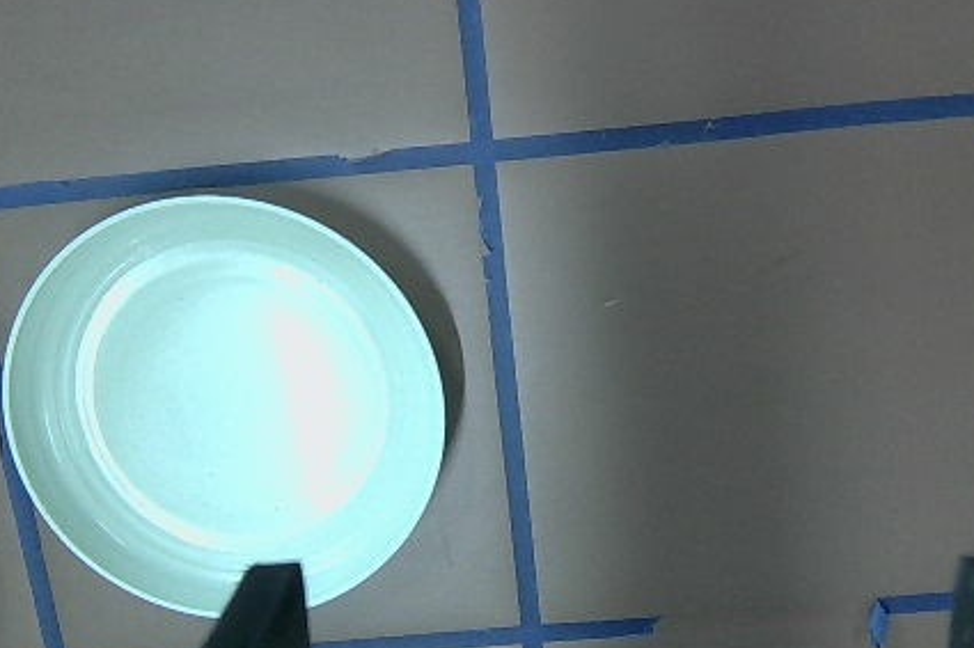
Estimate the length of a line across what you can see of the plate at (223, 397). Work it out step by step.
Real size ~ 19.6 cm
Edges: (5, 427), (438, 379)
Size in the image = sqrt((438 - 5)**2 + (427 - 379)**2) = 436 px
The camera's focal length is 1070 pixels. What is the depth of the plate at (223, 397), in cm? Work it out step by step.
Depth = focal length * real size / size in the image = 1070 * 19.6 / 436 = 48.1 cm
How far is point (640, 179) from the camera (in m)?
0.474
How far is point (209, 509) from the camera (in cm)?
50.6
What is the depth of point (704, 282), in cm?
48.4
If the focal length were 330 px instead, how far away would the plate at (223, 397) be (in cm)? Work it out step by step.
Depth = focal length * real size / size in the image = 330 * 19.6 / 436 = 14.8 cm
